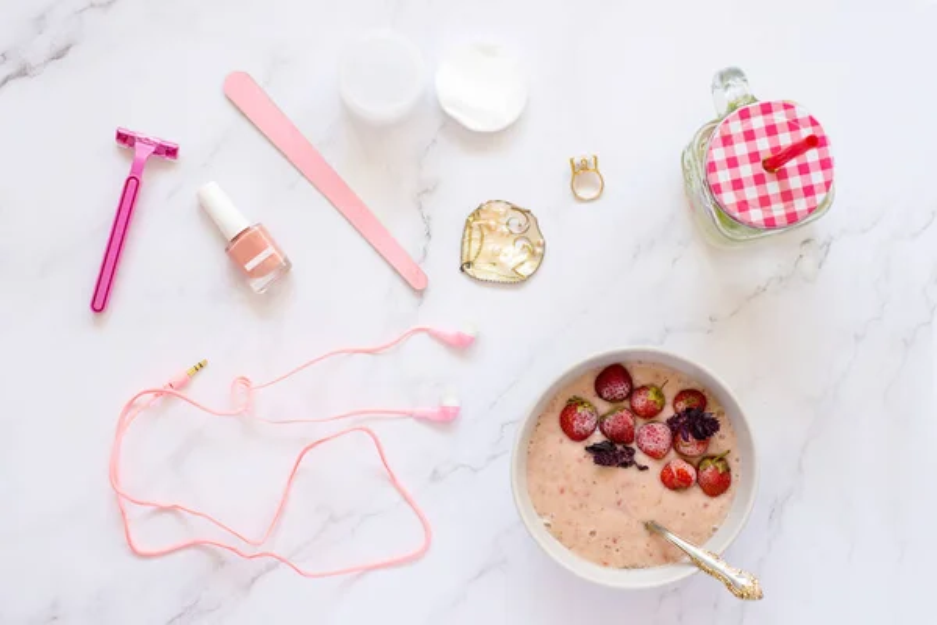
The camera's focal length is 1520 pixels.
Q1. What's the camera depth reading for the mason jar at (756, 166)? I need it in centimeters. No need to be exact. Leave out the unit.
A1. 87

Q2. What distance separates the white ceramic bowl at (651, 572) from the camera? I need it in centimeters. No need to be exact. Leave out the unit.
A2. 88

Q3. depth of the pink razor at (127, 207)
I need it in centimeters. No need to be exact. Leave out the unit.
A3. 94

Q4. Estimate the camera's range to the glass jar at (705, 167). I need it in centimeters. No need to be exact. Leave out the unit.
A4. 87

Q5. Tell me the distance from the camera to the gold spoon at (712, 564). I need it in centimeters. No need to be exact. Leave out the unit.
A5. 85

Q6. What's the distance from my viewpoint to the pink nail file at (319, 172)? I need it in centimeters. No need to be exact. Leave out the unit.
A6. 94

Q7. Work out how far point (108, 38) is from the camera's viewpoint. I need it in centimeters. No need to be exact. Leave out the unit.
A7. 95

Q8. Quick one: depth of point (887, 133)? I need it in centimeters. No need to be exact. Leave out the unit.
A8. 95

